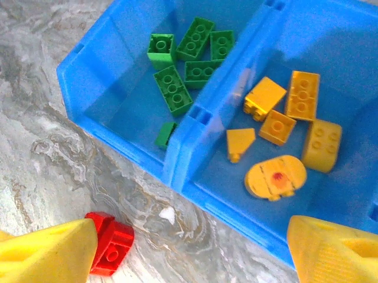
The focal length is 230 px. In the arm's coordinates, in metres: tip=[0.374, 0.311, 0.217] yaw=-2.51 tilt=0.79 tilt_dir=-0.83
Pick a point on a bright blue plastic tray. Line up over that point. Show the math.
Bright blue plastic tray: at (180, 156)
Where the gripper would land: (210, 224)
Offset right in the image ~ -0.020 m
Offset up in the image ~ 0.057 m
Image right, in the arm's axes = (cos(yaw), sin(yaw)) = (cos(-2.51), sin(-2.51)) = (-0.807, -0.590)
Image up, in the arm's axes = (-sin(yaw), cos(yaw)) = (0.590, -0.807)
Move = offset right * image right + offset up * image up = -0.020 * (-0.807, -0.590) + 0.057 * (0.590, -0.807) = (0.050, -0.034) m
Goal = tip + move = (0.374, 0.311) + (0.050, -0.034) = (0.424, 0.277) m
Length of the move = sqrt(0.050**2 + (-0.034)**2) = 0.060 m
Lined up already (within 0.02 m)? 0.060 >= 0.02, so no
